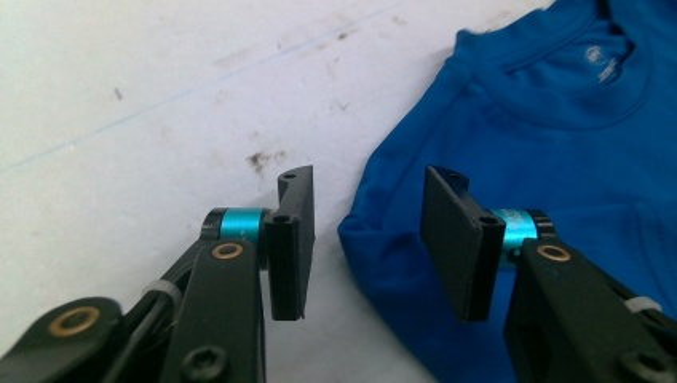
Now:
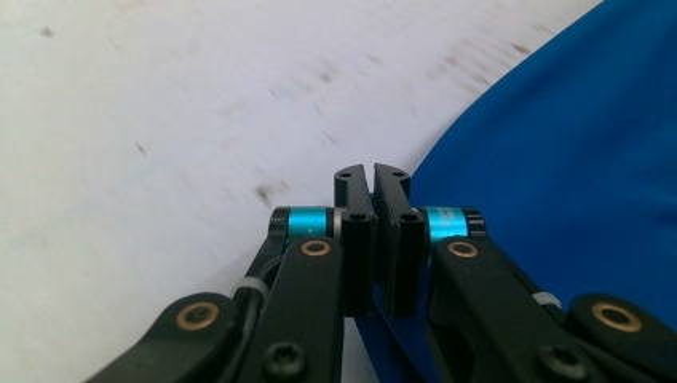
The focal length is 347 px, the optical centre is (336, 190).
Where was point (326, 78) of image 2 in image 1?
[342, 36]
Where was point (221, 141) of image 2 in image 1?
[213, 95]
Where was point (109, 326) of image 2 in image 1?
[55, 298]
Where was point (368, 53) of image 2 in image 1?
[392, 13]
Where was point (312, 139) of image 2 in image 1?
[318, 104]
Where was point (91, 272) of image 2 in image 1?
[42, 231]
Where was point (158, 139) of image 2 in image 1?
[141, 85]
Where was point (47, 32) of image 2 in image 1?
out of view
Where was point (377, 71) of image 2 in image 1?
[401, 34]
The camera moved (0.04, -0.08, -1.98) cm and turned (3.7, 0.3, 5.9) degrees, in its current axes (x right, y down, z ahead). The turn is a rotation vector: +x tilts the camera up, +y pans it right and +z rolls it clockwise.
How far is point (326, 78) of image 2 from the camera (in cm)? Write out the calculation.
Same point in image 1: (342, 36)
Lens distortion: small
Without the rotation = (342, 36) rotated by (-3.7, -0.3, -5.9) degrees = (326, 62)
Disparity in y = 62 − 78 = -16 px
Pixels from centre = 62 − 190 = -128 px
Depth = (focal length × move down − pixels from centre × move ahead) / disparity = (347 × (-0.08) − (-128) × (-1.98)) / (-16) = (-27.76 − 253.44) / (-16) = -281.2 / (-16) = 17.6 cm
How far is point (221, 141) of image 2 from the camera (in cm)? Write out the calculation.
Same point in image 1: (213, 95)
Lens distortion: small
Without the rotation = (213, 95) rotated by (-3.7, -0.3, -5.9) degrees = (205, 131)
Disparity in x = 205 − 221 = -16 px
Pixels from centre = 205 − 336 = -131 px
Depth = (focal length × move right − pixels from centre × move ahead) / disparity = (347 × 0.04 − (-131) × (-1.98)) / (-16) = (13.88 − 259.38) / (-16) = -245.5 / (-16) = 15.3 cm
